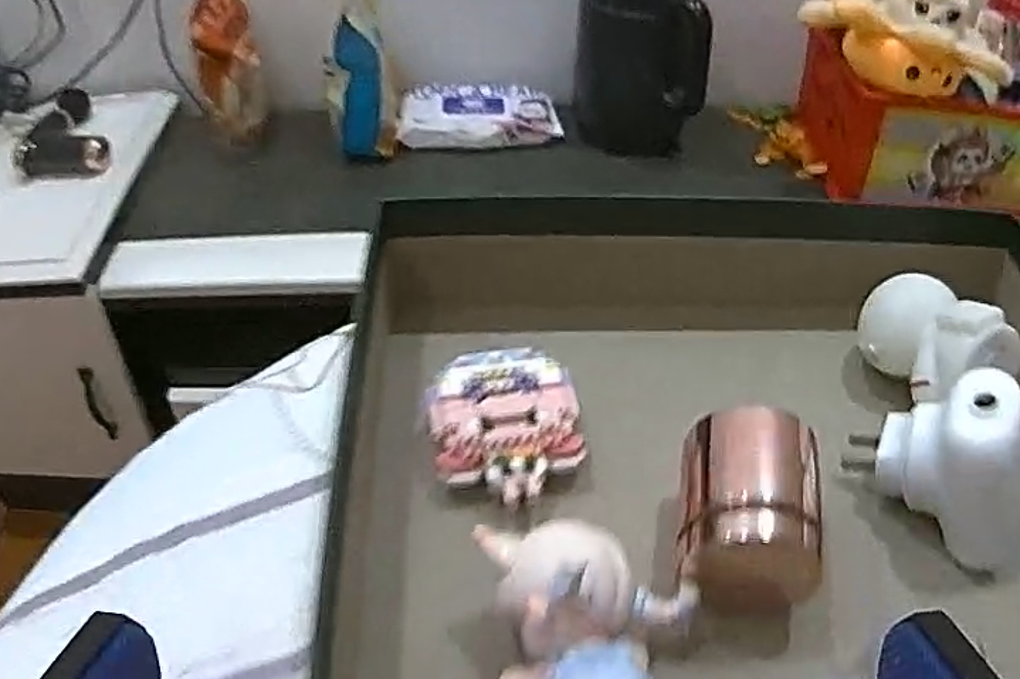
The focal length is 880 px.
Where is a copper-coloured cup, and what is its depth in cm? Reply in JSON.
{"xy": [749, 503], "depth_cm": 25.1}
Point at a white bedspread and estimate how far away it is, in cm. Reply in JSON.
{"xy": [193, 571], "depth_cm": 27.8}
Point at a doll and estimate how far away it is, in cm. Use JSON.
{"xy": [583, 664], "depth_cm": 23.0}
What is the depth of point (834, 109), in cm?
95.1
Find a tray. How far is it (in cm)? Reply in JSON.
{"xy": [348, 518], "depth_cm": 25.2}
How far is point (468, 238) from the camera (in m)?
0.343
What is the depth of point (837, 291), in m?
0.359
